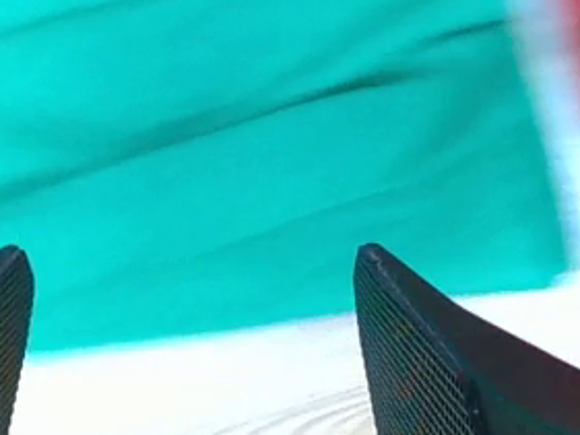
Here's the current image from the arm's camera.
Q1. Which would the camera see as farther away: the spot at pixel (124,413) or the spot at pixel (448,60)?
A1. The spot at pixel (124,413).

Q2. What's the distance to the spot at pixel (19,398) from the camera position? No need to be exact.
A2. 33 centimetres.

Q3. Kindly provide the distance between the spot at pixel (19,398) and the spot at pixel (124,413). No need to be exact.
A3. 5 centimetres.

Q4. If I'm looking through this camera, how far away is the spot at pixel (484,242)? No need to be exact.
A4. 28 centimetres.

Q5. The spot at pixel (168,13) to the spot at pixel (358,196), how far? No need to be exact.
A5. 9 centimetres.

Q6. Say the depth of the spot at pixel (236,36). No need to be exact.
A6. 27 centimetres.

